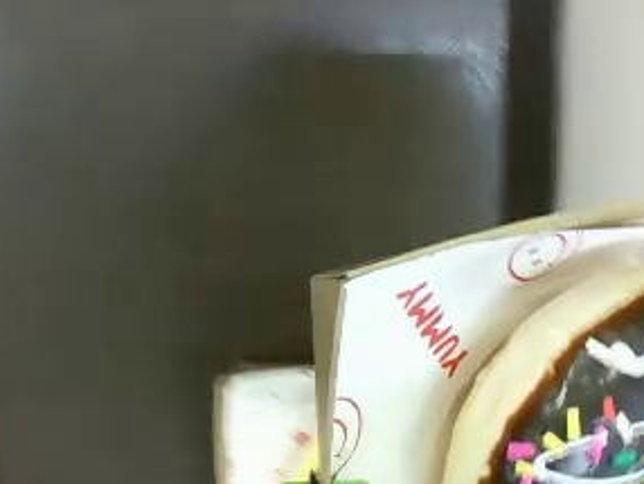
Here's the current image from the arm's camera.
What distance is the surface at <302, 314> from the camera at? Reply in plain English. Around 36 cm.
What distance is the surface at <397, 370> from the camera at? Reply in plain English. Around 14 cm.
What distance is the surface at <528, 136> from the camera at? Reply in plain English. Around 33 cm.
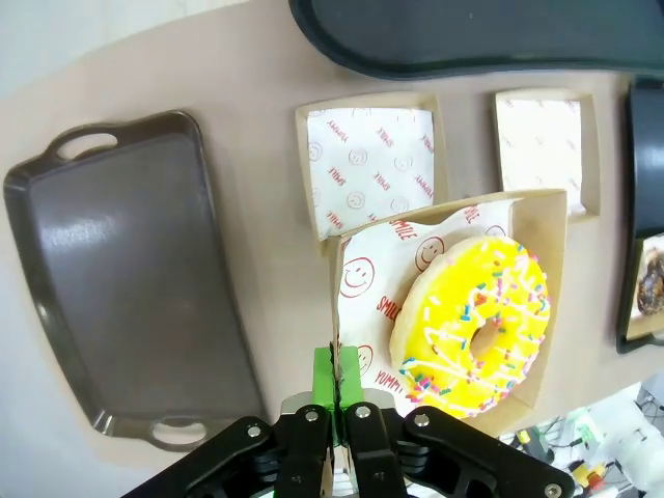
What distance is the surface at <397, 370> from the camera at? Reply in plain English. Around 16 cm.
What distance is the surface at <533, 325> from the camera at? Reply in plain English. Around 17 cm.
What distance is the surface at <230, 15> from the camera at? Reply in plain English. Around 31 cm.
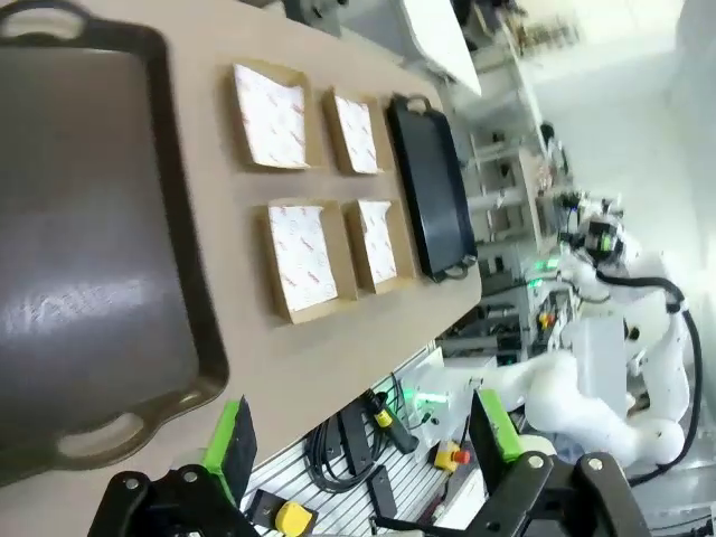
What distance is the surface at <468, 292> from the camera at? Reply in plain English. Around 97 cm.
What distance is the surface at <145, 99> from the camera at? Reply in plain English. Around 35 cm.
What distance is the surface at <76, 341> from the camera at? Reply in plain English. Around 28 cm.
